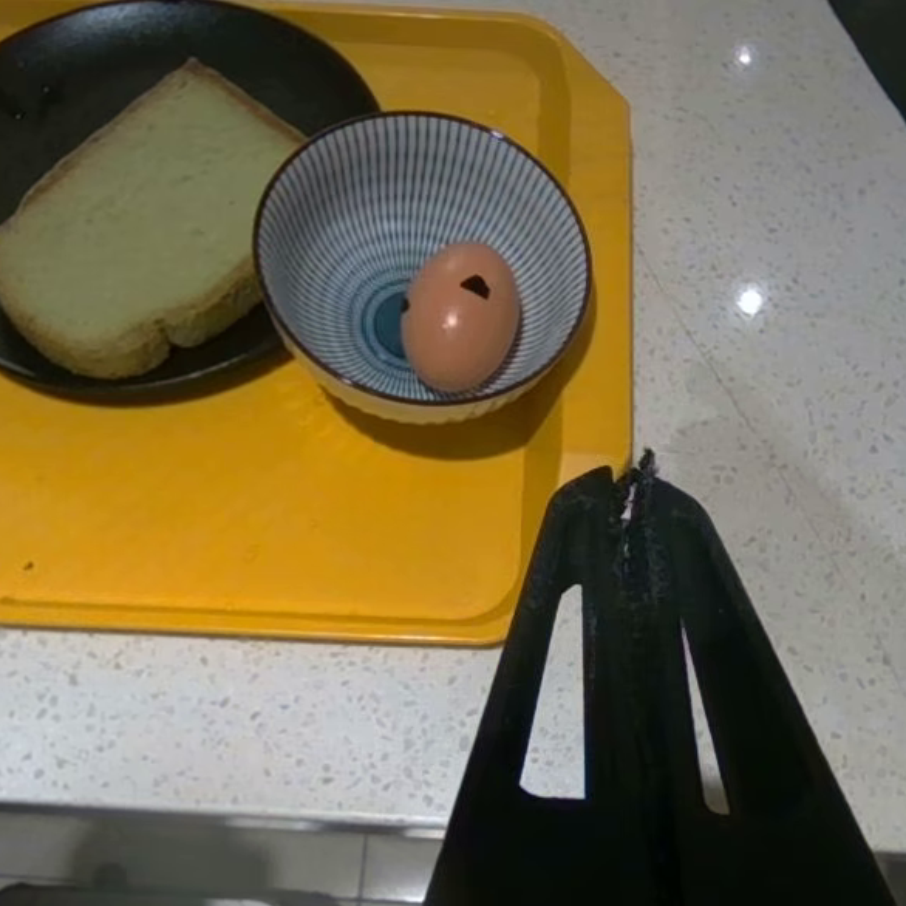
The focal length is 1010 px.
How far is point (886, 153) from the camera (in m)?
0.46
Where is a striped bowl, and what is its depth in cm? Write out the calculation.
Pixel: (407, 184)
Edges: (313, 136), (528, 386)
Size in the image = sqrt((528 - 313)^2 + (386 - 136)^2) = 330 px
Real size: about 11.2 cm
Distance = focal length * real size / size in the image = 1010 * 11.2 / 330 = 34.3 cm
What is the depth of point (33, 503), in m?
0.38
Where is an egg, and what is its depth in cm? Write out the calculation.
Pixel: (463, 300)
Edges: (460, 243), (460, 391)
Size in the image = 391 - 243 = 148 px
Real size: about 5.3 cm
Distance = focal length * real size / size in the image = 1010 * 5.3 / 148 = 36.2 cm
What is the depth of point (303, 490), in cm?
38.3
